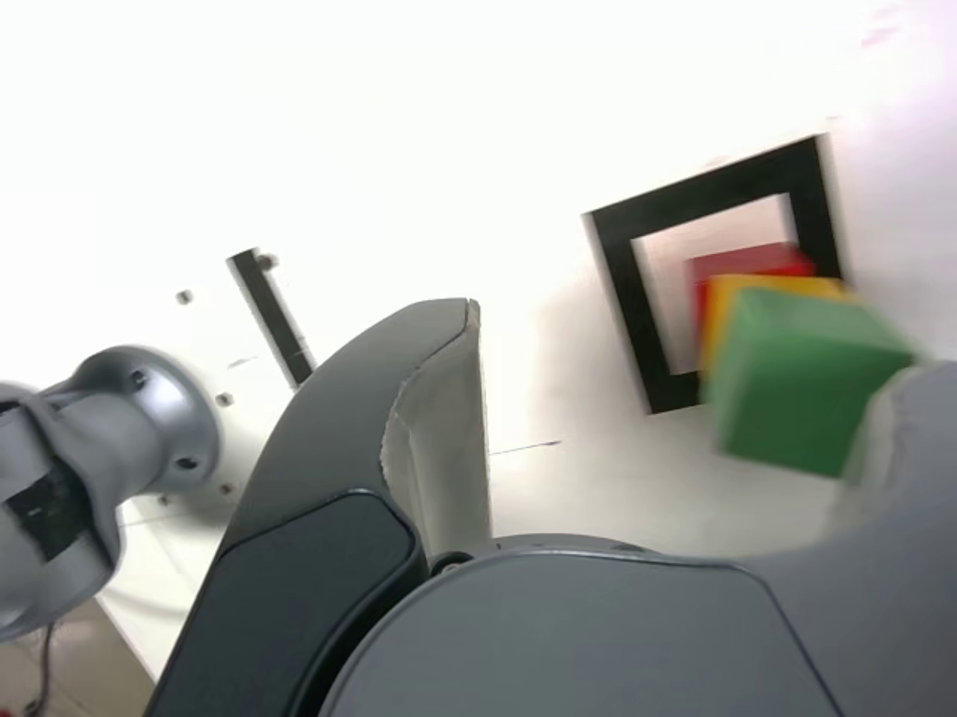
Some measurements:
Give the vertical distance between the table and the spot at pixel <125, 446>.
4.8 centimeters
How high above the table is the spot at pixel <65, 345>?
0.0 centimeters
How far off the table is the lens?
27.4 centimeters
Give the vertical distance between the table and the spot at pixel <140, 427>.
3.3 centimeters
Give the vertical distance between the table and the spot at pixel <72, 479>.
8.0 centimeters
